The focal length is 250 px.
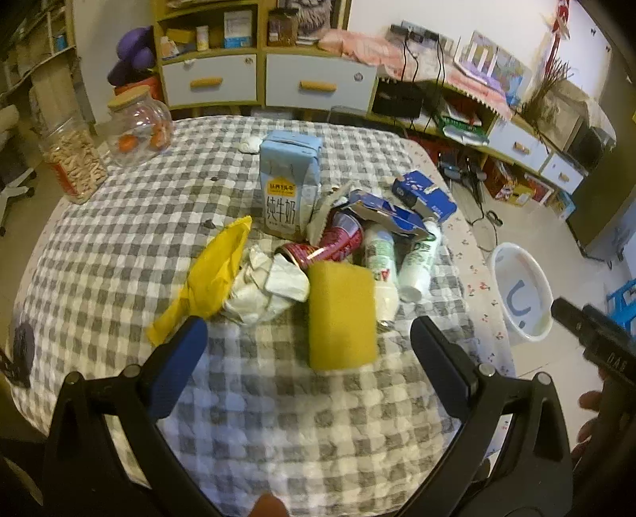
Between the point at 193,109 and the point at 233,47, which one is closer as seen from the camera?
the point at 233,47

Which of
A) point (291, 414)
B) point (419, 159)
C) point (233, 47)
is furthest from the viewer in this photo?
point (233, 47)

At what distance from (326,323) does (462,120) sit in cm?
101.7

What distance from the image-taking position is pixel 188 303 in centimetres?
19.9

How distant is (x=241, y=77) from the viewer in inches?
25.81

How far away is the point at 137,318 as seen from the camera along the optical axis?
0.202 metres

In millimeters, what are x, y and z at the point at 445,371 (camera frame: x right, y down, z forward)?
(52, 46, 73)

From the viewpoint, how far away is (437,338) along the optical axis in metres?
0.086

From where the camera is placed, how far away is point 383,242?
0.805ft

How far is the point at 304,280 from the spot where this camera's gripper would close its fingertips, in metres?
0.062

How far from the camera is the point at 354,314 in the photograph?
187mm

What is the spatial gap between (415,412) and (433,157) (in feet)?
3.311

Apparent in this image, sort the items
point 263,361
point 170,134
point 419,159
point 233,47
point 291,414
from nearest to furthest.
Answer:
point 291,414, point 263,361, point 170,134, point 419,159, point 233,47

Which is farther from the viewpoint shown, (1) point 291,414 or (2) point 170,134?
(2) point 170,134

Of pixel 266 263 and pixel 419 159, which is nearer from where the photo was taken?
pixel 266 263

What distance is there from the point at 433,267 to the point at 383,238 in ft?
0.294

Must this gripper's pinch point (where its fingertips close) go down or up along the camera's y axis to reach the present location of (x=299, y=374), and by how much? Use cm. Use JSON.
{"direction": "down", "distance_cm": 7.6}

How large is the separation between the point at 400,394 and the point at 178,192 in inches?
14.45

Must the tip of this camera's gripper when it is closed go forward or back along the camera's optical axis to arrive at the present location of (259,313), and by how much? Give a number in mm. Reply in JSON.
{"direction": "forward", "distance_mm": 69}

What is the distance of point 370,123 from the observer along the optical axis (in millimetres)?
833

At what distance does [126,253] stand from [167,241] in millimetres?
61

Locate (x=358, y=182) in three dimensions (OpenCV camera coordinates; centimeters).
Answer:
(7.6, -10.2, 35.3)

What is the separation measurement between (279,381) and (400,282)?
150 mm

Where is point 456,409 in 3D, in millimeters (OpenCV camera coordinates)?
(52, 56, 61)

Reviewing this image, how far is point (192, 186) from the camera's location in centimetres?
31.4

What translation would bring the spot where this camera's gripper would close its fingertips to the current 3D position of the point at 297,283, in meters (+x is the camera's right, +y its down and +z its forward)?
(-0.008, -0.009, 0.058)

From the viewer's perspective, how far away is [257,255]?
0.207 metres
